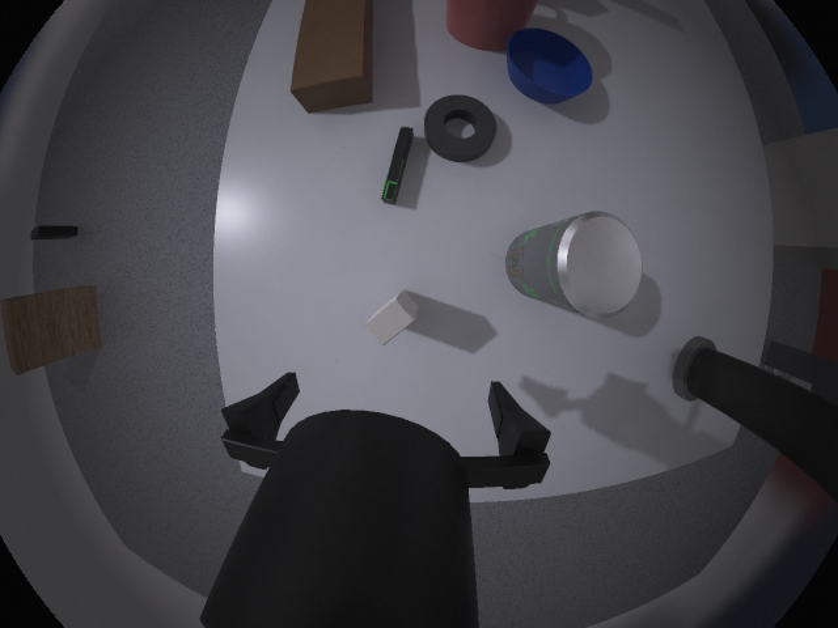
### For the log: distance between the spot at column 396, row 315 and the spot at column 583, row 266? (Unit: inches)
4.9

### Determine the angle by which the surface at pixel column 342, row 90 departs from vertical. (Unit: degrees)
0

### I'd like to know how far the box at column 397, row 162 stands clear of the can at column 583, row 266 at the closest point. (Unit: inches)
4.4

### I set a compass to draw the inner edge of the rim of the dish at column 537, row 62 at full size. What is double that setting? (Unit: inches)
3.6

